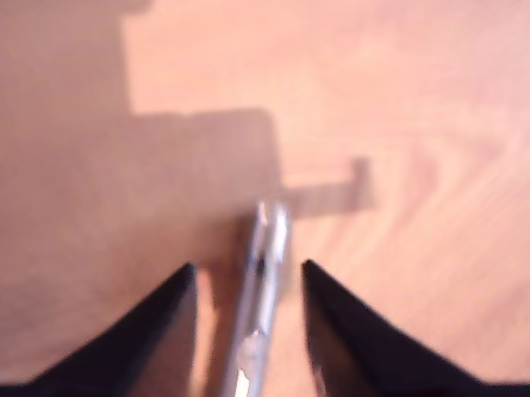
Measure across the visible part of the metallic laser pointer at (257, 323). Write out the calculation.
Actual span ≈ 1.3 cm
Endpoints: (236, 319), (272, 326)
Span in pixels = sqrt((272 - 236)^2 + (326 - 319)^2) = 37 px
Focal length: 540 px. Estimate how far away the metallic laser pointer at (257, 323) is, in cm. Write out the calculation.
Depth = focal length * actual span / span in pixels = 540 * 1.3 / 37 = 19.0 cm
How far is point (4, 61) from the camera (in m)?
0.178
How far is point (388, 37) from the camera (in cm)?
20.8
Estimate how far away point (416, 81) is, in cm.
20.9
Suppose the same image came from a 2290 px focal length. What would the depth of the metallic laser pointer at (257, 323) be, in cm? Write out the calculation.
Depth = focal length * actual span / span in pixels = 2290 * 1.3 / 37 = 80.5 cm
